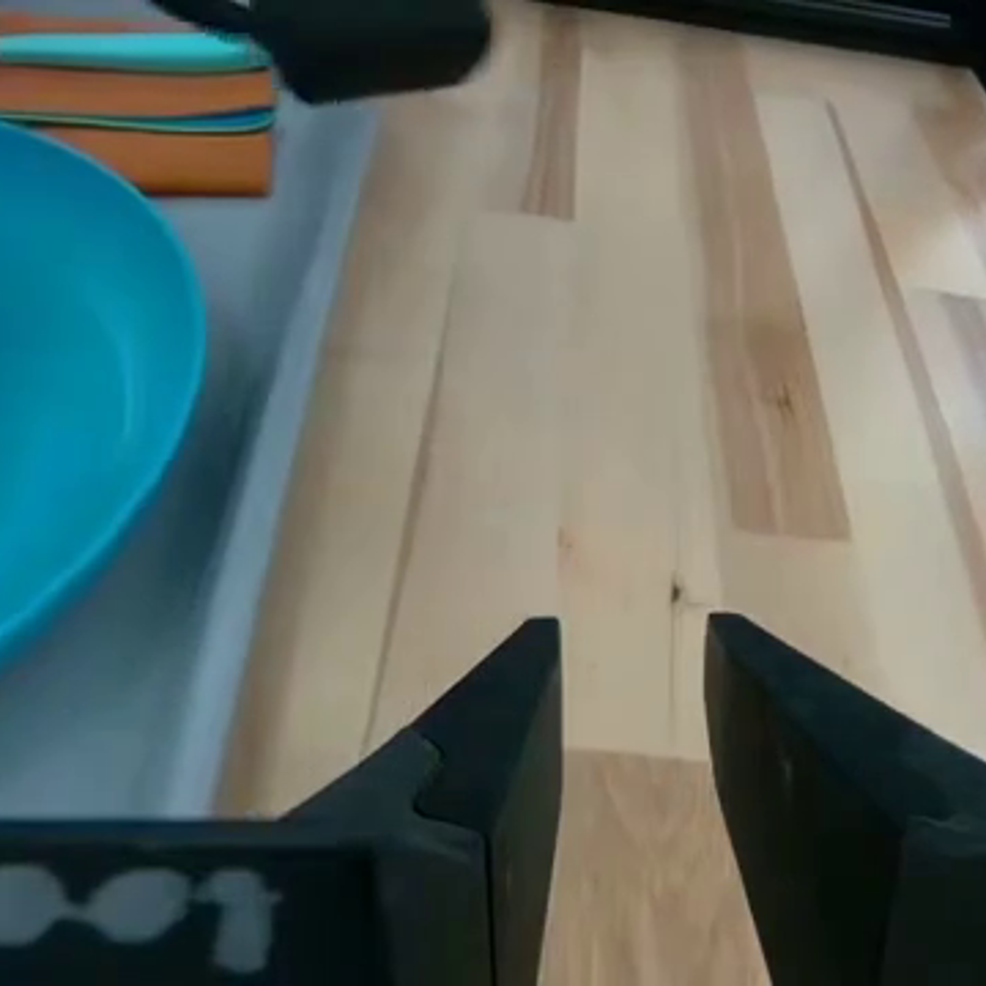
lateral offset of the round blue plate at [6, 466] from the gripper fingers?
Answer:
162 mm to the left
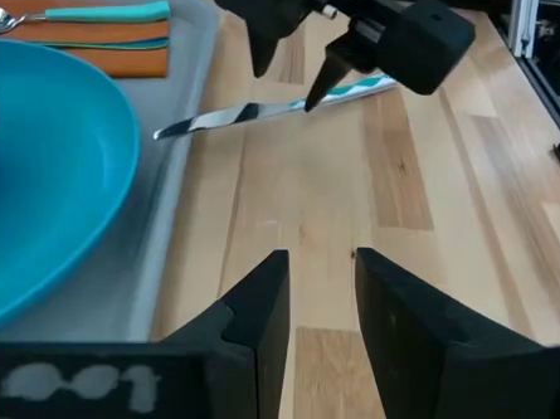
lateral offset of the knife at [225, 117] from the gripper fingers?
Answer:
59 mm to the left
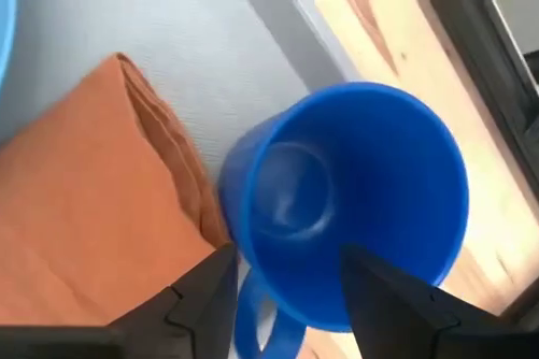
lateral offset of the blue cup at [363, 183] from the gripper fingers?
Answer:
43 mm to the right
